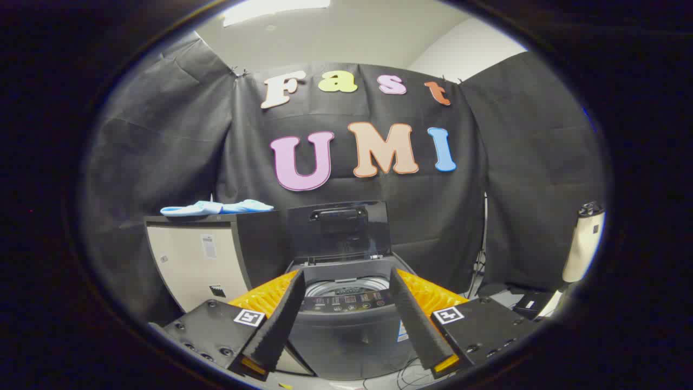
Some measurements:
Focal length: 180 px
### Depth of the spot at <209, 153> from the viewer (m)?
I'd estimate 0.650 meters.

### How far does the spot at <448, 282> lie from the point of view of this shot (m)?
The spot at <448, 282> sits about 0.833 meters away.

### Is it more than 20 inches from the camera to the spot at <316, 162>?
yep

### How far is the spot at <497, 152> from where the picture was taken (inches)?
Estimated at 30.0 inches.

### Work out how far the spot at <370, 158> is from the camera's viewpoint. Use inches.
Its depth is about 30.6 inches.

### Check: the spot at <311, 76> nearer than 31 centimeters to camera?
nope

